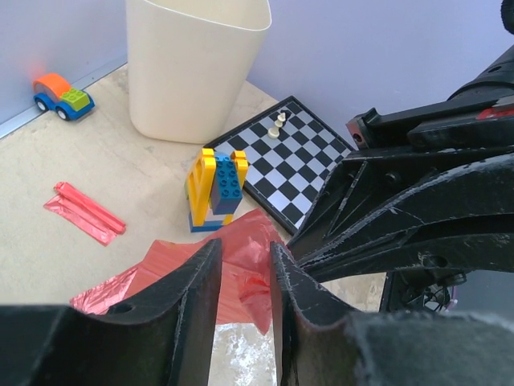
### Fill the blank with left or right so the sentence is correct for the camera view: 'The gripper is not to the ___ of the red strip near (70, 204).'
left

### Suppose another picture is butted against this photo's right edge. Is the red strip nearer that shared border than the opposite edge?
no

